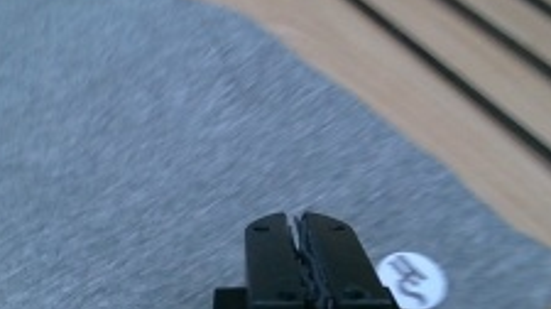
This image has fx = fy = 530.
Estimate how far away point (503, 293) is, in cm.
14.3
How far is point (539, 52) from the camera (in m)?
0.20
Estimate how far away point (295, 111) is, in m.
0.18
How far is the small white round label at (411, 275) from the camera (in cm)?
13.4
